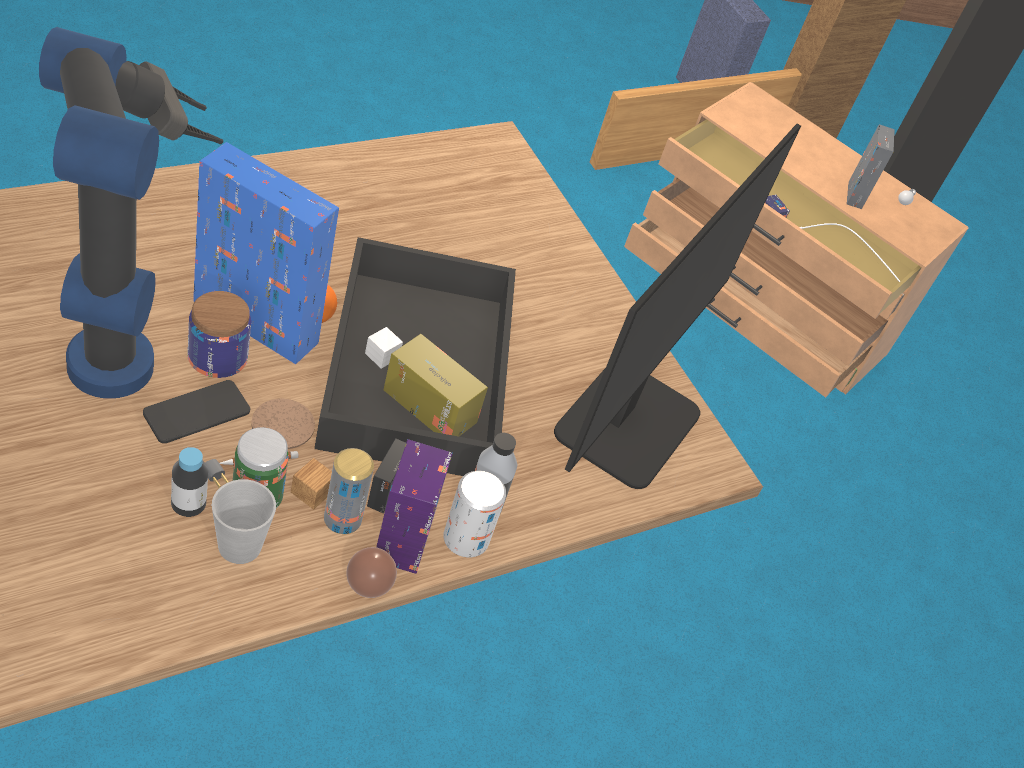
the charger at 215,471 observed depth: 1.78 meters
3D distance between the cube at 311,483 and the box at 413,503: 0.19 meters
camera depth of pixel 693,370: 3.26 meters
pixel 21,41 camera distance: 3.54 meters
